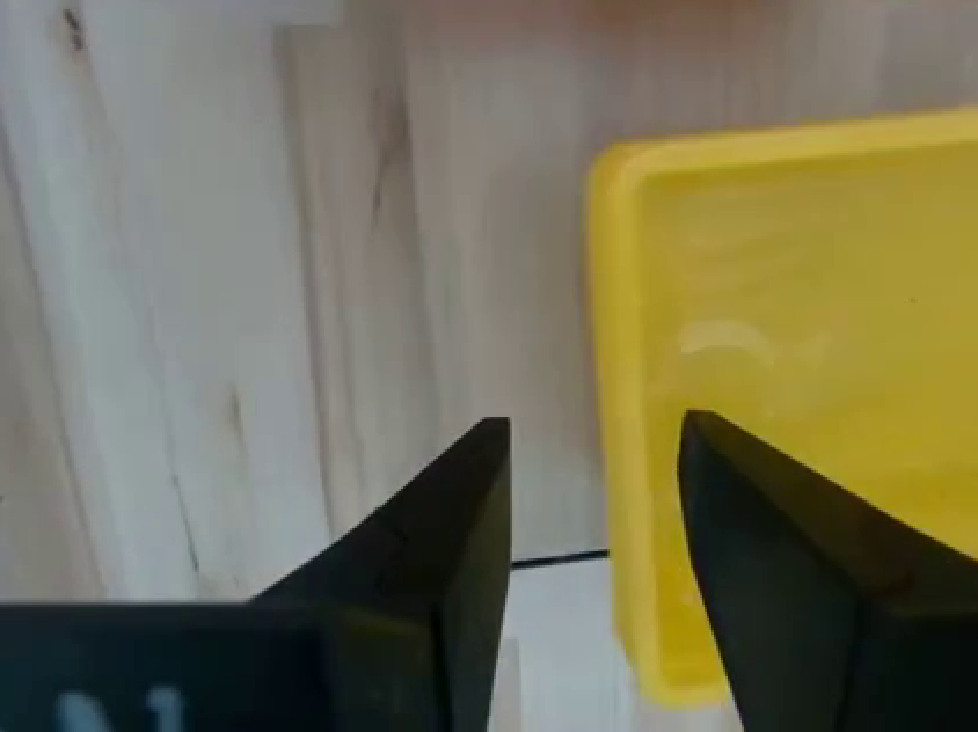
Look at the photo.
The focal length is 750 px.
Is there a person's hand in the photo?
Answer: No, no hand is visible.
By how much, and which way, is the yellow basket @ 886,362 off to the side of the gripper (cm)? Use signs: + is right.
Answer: 10.5
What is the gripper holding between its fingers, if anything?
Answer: Nothing, as far as can be seen.
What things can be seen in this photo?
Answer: Two dark gripper fingers, part of a yellow tray or bin, and a pale wood-grain surface.
